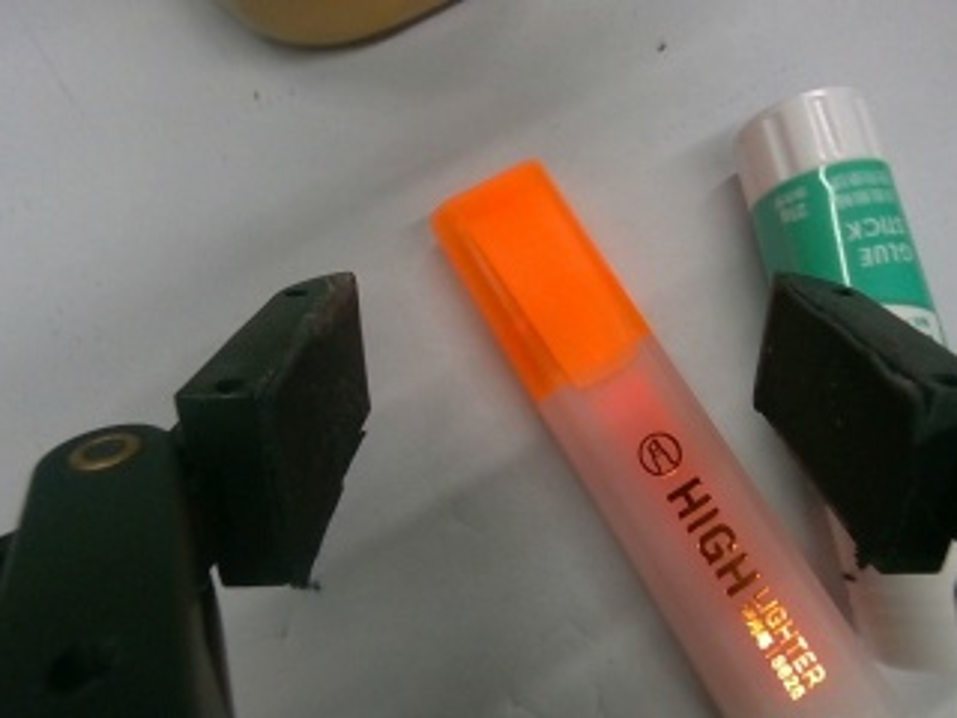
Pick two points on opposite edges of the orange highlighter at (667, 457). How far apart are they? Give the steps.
Real size ≈ 2.4 cm
Edges: (596, 503), (715, 427)
Size in the image = sqrt((715 - 596)^2 + (503 - 427)^2) = 141 px
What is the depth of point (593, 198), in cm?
13.1
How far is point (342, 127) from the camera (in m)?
0.130
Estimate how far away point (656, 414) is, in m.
0.108
